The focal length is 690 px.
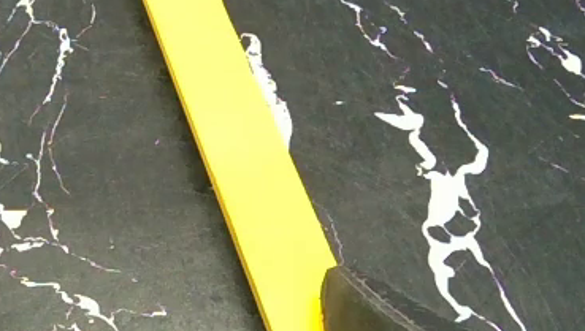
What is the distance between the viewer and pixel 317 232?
17.0 cm

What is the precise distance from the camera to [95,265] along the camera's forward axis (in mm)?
176

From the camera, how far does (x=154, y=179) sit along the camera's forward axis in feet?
0.624

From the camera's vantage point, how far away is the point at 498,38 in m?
0.230

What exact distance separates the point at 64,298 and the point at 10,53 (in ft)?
0.267

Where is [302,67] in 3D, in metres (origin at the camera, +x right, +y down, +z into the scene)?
(0.002, -0.030, 0.215)

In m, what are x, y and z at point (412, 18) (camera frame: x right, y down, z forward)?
(0.036, -0.046, 0.230)

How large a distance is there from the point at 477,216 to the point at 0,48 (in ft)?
0.488

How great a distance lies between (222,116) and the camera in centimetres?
18.0

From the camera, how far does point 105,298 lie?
0.567ft

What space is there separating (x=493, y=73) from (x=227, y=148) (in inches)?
3.65

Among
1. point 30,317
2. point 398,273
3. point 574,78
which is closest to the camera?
point 30,317

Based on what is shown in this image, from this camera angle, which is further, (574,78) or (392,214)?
(574,78)

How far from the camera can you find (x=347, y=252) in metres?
0.190

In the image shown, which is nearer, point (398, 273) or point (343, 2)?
point (398, 273)

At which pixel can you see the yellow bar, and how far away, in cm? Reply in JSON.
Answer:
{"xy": [233, 143], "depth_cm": 17.7}

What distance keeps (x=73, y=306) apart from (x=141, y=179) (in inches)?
1.59

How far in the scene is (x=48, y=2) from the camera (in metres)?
0.213
